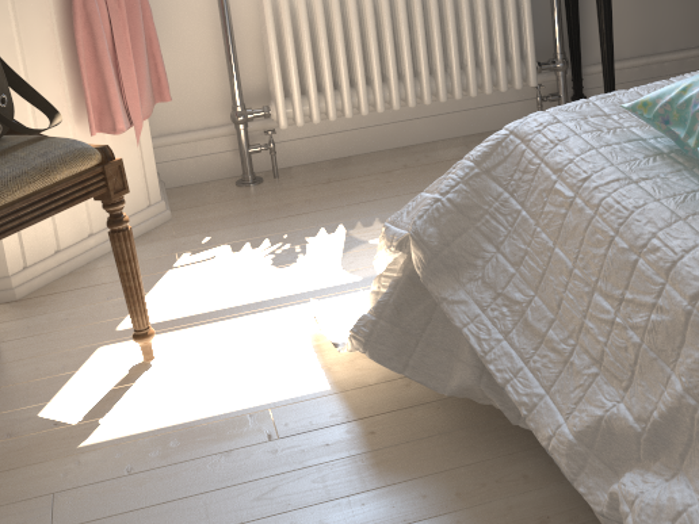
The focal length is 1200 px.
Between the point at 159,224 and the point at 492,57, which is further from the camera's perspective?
the point at 492,57

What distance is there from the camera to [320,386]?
2312 mm

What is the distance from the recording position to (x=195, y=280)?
2.88m

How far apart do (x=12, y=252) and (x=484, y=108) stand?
1.49m

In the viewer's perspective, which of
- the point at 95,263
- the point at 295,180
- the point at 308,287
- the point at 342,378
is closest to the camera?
the point at 342,378

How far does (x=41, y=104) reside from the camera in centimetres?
241

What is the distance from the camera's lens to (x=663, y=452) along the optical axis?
139cm

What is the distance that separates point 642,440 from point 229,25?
2.22m

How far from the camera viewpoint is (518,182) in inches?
76.9

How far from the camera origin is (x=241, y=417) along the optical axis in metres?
2.25

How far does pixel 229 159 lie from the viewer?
11.7 ft

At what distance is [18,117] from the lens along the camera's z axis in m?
2.86

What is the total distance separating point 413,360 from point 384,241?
0.93 feet

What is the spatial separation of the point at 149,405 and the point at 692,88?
1199 millimetres

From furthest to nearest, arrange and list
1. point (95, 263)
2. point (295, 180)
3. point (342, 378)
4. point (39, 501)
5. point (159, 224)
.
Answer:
1. point (295, 180)
2. point (159, 224)
3. point (95, 263)
4. point (342, 378)
5. point (39, 501)

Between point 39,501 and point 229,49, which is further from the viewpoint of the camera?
point 229,49

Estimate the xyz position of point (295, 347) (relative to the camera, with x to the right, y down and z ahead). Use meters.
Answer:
(-0.10, 0.17, 2.48)

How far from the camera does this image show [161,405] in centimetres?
233

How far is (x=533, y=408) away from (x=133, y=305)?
1.05 m

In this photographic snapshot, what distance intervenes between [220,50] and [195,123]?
23 centimetres

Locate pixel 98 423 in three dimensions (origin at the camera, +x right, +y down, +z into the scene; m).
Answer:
(-0.45, 0.28, 2.31)

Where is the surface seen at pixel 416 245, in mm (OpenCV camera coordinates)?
(111, -27, 2005)

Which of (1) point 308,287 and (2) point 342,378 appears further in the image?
(1) point 308,287
